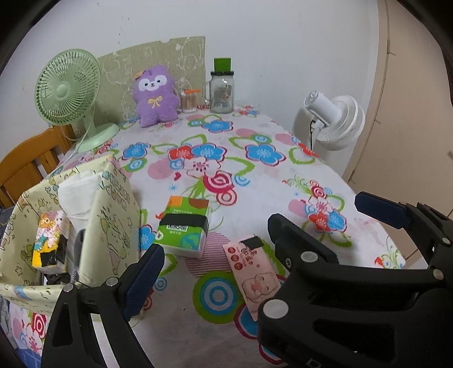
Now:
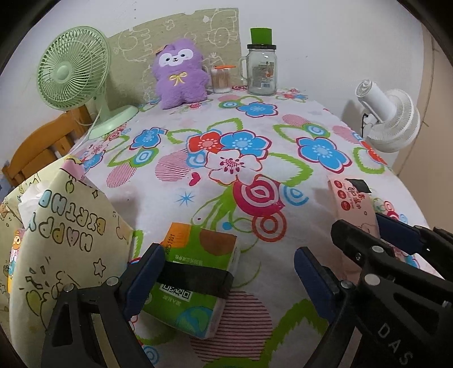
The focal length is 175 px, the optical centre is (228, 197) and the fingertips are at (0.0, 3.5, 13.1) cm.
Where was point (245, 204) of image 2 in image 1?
[211, 187]
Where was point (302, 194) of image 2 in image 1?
[246, 179]
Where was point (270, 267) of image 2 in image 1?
[229, 218]
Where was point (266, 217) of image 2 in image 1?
[224, 193]
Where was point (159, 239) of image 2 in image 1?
[160, 210]
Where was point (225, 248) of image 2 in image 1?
[203, 205]
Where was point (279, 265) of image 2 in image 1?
[234, 217]
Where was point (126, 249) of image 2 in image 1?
[139, 219]
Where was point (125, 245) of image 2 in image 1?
[137, 217]
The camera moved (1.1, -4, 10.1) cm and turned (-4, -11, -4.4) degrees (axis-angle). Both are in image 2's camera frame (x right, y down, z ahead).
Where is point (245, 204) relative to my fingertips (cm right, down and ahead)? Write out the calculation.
Same point in image 1: (211, 187)
Lens distortion: small
Without the rotation = (211, 187) rotated by (4, 11, 4.4) degrees = (246, 175)
Disparity in y = 175 - 204 = -29 px
Pixels from centre = 175 - 197 = -22 px
Depth = (focal length * move down - pixels from centre * move ahead) / disparity = (175 * (-4) - (-22) * 10.1) / (-29) = (-700 - (-222.2)) / (-29) = -477.8 / (-29) = 16.5 cm
Right of the camera = (x - centre x) * depth / focal length = (245 - 228) * 16.5 / 175 = 1.6 cm
Down from the camera = (y - centre y) * depth / focal length = (204 - 197) * 16.5 / 175 = 0.7 cm
Offset = (right, down, depth) - fingertips = (1.6, 0.7, 16.5) - (0.0, 3.5, 13.1) = (1.6, -2.8, 3.4) cm
Between the fingers? no
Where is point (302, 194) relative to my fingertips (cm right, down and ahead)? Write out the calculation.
Same point in image 1: (246, 179)
Lens distortion: small
Without the rotation = (246, 179) rotated by (4, 11, 4.4) degrees = (283, 168)
Disparity in y = 168 - 194 = -26 px
Pixels from centre = 168 - 197 = -29 px
Depth = (focal length * move down - pixels from centre * move ahead) / disparity = (175 * (-4) - (-29) * 10.1) / (-26) = (-700 - (-292.9)) / (-26) = -407.1 / (-26) = 15.7 cm
Right of the camera: about 7.2 cm
Down from the camera: about -0.3 cm
Offset = (right, down, depth) - fingertips = (7.2, -0.3, 15.7) - (0.0, 3.5, 13.1) = (7.2, -3.8, 2.6) cm
Between the fingers? no
